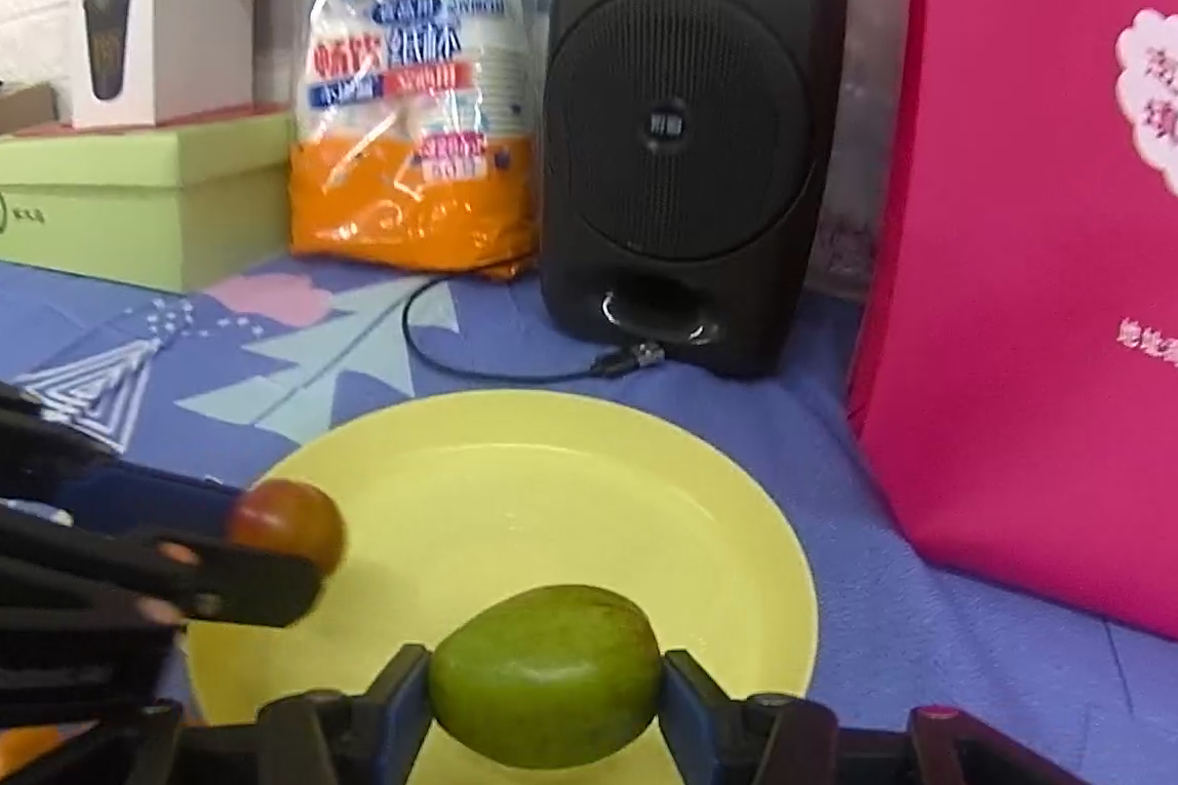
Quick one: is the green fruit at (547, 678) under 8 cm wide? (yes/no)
Yes
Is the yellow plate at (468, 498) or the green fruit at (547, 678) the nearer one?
The closer one is the green fruit.
